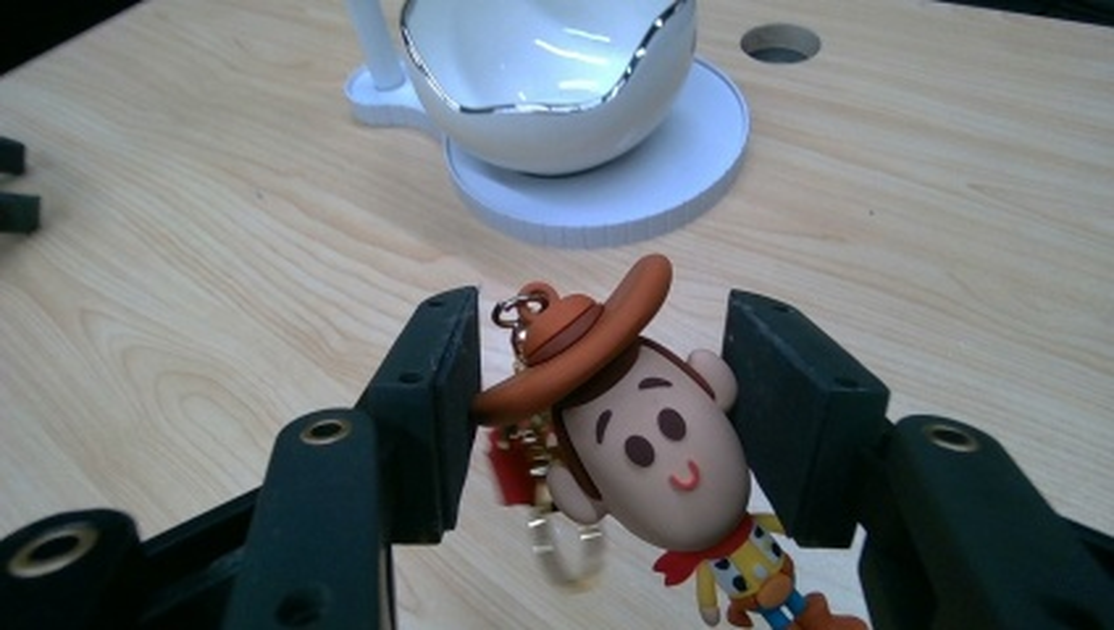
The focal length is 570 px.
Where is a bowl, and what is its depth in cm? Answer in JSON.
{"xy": [547, 77], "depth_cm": 30.9}
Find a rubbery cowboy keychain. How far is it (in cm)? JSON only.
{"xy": [600, 395], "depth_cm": 8.0}
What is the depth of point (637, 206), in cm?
27.5
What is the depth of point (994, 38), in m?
0.345
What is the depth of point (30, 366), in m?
0.279
